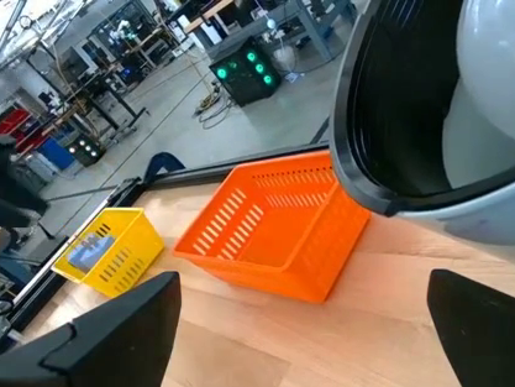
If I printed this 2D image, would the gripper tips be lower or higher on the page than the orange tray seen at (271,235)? lower
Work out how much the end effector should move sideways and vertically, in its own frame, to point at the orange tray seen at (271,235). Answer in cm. left 1.2 cm / down 9.1 cm
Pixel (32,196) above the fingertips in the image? yes
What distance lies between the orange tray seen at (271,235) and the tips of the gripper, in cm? about 26.9 cm
